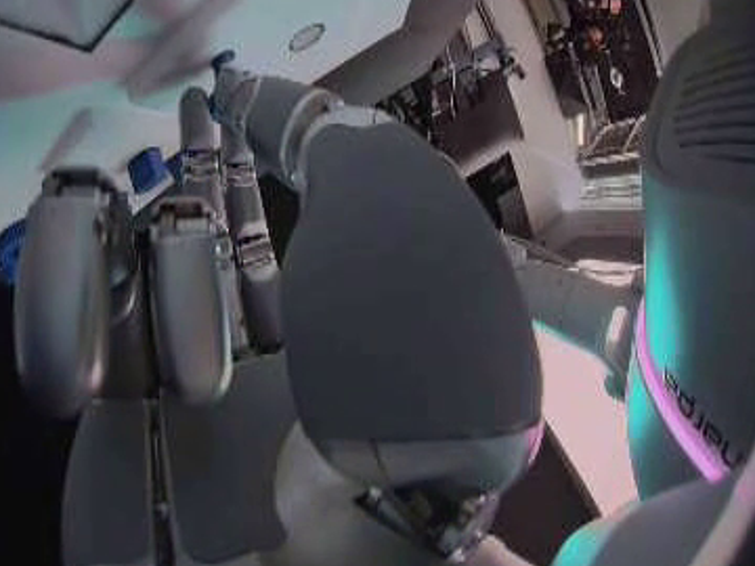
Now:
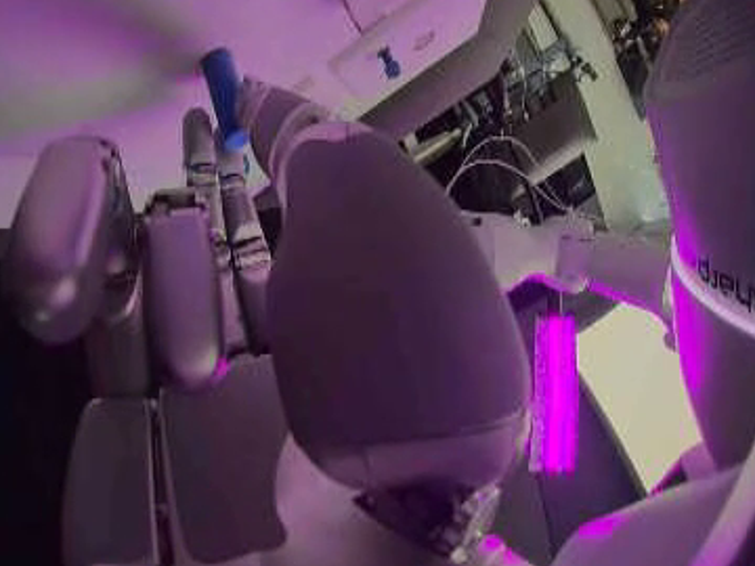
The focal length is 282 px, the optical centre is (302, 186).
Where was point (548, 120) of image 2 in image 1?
[475, 118]
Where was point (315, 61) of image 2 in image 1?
[80, 95]
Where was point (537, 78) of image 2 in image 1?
[467, 75]
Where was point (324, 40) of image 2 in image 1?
[71, 62]
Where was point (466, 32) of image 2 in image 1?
[386, 26]
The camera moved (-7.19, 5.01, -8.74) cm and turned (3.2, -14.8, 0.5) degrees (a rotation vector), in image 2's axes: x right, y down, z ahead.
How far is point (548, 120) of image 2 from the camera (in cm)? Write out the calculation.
In image 1: (475, 118)
Lens distortion: too large to triangulate
Estimated depth ≈ 116.6 cm
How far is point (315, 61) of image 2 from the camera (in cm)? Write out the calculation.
In image 1: (80, 95)
Lens distortion: too large to triangulate
Estimated depth ≈ 19.8 cm
